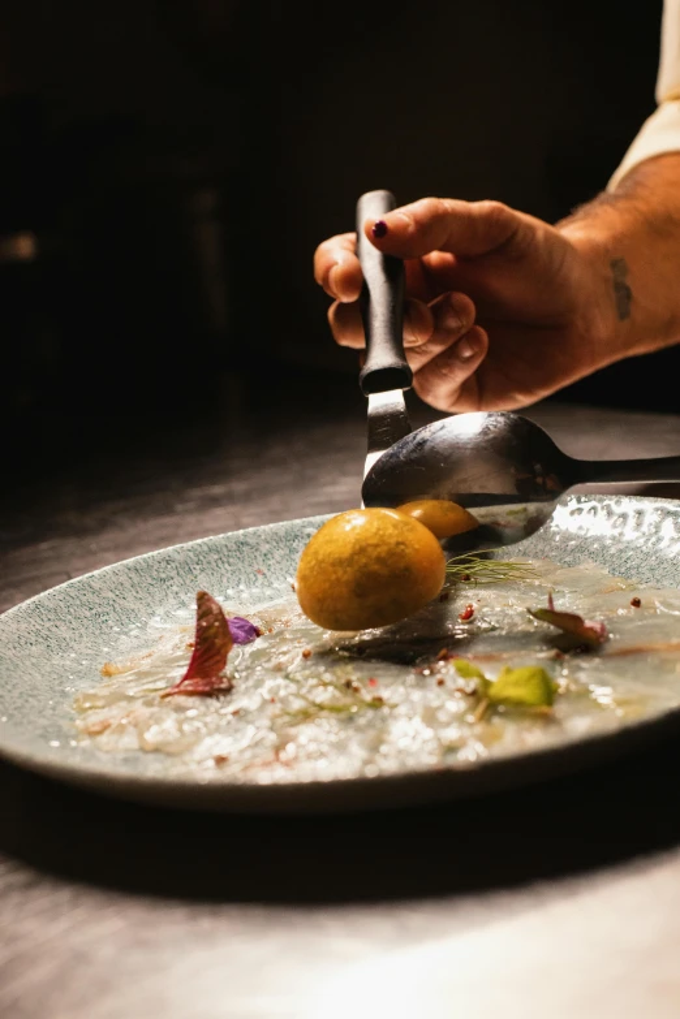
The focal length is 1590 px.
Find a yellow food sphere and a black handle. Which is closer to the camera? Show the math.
Yellow food sphere: at (369, 570), depth ~ 50.2 cm
Black handle: at (381, 303), depth ~ 66.8 cm
Compare the depths: 50.2 < 66.8
Closer to the camera: yellow food sphere
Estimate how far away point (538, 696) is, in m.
0.429
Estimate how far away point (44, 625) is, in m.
0.545
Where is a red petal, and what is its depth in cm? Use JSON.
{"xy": [207, 651], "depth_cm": 48.5}
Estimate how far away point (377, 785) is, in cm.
39.5
